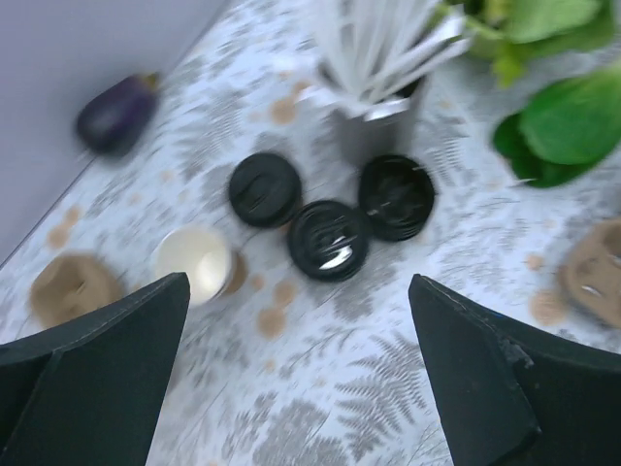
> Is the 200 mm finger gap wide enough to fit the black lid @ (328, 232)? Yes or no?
Yes.
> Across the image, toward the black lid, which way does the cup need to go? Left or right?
Right.
